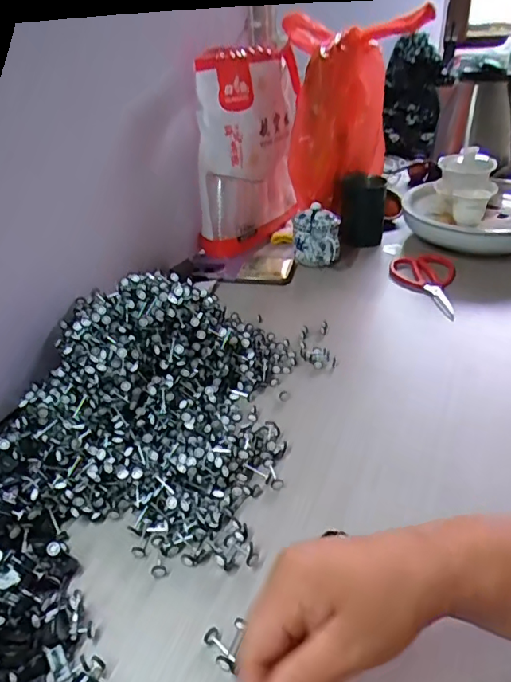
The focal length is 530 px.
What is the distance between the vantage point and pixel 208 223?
818mm

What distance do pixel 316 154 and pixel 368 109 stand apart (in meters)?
0.099

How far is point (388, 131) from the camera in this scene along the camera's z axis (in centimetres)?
134.2

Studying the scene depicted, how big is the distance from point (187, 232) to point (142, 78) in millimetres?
217

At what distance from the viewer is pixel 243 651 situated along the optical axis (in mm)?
270

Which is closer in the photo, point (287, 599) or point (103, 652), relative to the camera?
point (287, 599)

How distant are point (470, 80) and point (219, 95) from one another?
540mm

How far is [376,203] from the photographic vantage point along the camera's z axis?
0.842 meters

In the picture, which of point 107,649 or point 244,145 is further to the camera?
point 244,145

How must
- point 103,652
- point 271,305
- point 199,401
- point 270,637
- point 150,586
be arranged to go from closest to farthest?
point 270,637 → point 103,652 → point 150,586 → point 199,401 → point 271,305

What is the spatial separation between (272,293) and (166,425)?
306mm

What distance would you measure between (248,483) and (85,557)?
0.142m

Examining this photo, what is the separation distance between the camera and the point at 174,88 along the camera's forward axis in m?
0.694

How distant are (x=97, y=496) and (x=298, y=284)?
437 mm

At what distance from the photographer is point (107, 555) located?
41.6cm

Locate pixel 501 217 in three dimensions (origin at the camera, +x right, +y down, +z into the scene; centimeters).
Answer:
(38.8, -19.4, 84.1)

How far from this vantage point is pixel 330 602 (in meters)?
0.263

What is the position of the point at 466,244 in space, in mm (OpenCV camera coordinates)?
(312, -143, 787)

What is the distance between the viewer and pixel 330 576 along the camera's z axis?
0.269 m

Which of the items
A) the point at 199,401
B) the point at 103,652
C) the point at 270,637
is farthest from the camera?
the point at 199,401

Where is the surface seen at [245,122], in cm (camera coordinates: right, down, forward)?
(-1.4, -31.5, 76.6)

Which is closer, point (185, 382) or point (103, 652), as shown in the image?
point (103, 652)

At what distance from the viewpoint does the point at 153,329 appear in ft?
1.771
